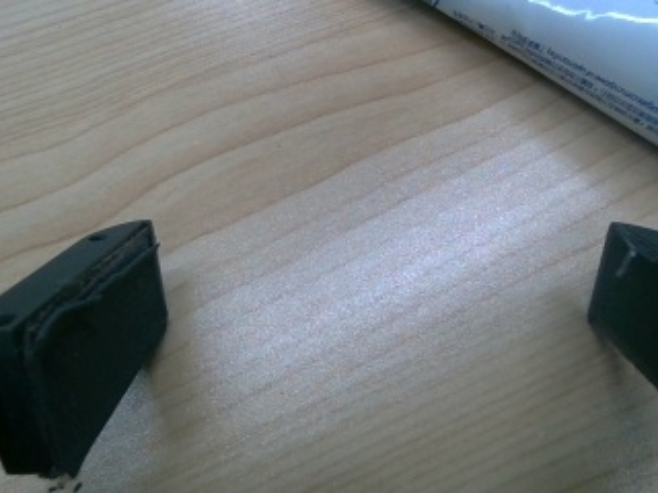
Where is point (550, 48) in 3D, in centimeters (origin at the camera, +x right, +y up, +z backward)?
(5.6, 5.1, -11.0)

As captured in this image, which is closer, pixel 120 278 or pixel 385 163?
pixel 120 278

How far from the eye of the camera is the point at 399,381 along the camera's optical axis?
9.4cm

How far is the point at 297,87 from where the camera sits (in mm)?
124

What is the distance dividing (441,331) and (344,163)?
4.8cm

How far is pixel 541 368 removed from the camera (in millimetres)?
94

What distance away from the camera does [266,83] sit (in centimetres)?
12.5

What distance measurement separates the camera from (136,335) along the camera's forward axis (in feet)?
0.262

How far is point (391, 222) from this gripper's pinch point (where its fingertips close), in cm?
0.8

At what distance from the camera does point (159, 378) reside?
96mm

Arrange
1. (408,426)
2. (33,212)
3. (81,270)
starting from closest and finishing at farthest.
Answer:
1. (81,270)
2. (408,426)
3. (33,212)

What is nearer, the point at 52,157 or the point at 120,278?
the point at 120,278

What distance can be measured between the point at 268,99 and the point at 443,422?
9.2cm

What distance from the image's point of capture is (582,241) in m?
0.105

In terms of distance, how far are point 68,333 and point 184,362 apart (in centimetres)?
3.6

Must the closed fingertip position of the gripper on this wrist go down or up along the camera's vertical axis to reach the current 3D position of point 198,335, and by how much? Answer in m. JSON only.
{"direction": "down", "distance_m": 0.018}

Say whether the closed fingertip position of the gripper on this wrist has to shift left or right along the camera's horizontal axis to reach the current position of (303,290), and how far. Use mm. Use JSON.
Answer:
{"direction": "left", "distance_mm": 21}

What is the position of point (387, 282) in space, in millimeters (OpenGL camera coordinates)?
(14, -8, -102)

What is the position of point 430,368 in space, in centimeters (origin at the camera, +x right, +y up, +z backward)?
(2.2, -2.6, -9.5)

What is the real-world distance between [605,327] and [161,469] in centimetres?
9.5

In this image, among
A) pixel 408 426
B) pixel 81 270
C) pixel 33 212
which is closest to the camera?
pixel 81 270

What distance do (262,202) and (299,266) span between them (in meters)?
0.019

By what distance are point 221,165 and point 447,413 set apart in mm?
80

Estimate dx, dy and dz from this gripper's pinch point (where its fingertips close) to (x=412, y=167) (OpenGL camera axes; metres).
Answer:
(0.006, 0.022, -0.003)

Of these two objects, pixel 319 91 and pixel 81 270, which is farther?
pixel 319 91

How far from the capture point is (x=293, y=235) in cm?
10.7

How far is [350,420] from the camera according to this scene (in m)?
0.091
